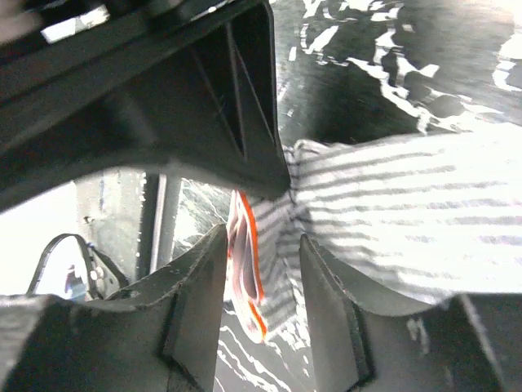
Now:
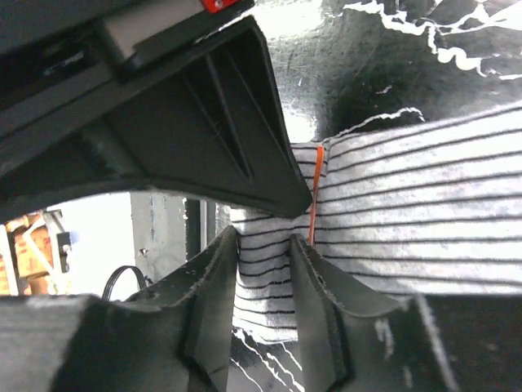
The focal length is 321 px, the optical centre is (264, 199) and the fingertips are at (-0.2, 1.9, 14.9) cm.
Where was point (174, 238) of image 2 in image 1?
[126, 214]
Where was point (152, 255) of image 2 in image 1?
[98, 225]
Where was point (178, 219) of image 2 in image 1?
[133, 197]
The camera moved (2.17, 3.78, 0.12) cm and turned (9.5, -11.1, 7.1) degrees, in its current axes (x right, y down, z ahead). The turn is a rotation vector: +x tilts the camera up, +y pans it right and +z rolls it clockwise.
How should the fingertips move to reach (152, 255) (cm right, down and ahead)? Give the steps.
In image 1: (98, 225)
Lens distortion: small
With the camera's turn undone = (98, 225) rotated by (-9.5, 11.1, -7.1) degrees = (174, 292)
Parallax in y = 292 - 255 = 37 px
Pixels from centre = 292 - 199 = 93 px
Depth = (focal length * move down - pixels from centre * move ahead) / parallax = (321 * 3.78 - 93 * 0.12) / 37 = (1213.38 - 11.16) / 37 = 1202.22 / 37 = 32.5 cm
Right of the camera = (x - centre x) * depth / focal length = (152 - 264) * 32.5 / 321 = -11.3 cm
Down from the camera = (y - centre y) * depth / focal length = (255 - 199) * 32.5 / 321 = 5.7 cm
Offset = (right, down, depth) - fingertips = (-11.3, 5.7, 32.5) - (-0.2, 1.9, 14.9) = (-11.1, 3.8, 17.6) cm
Would closing now pinch that exact spot? no
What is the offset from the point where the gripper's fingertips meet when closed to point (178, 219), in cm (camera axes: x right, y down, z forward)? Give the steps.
In image 1: (133, 197)
Lens distortion: small
With the camera's turn undone = (133, 197) rotated by (-9.5, 11.1, -7.1) degrees = (203, 261)
Parallax in y = 261 - 219 = 42 px
Pixels from centre = 261 - 199 = 62 px
Depth = (focal length * move down - pixels from centre * move ahead) / parallax = (321 * 3.78 - 62 * 0.12) / 42 = (1213.38 - 7.44) / 42 = 1205.94 / 42 = 28.7 cm
Right of the camera = (x - centre x) * depth / focal length = (178 - 264) * 28.7 / 321 = -7.7 cm
Down from the camera = (y - centre y) * depth / focal length = (219 - 199) * 28.7 / 321 = 1.8 cm
Offset = (right, down, depth) - fingertips = (-7.7, 1.8, 28.7) - (-0.2, 1.9, 14.9) = (-7.5, -0.1, 13.8) cm
Would closing now pinch that exact spot? no
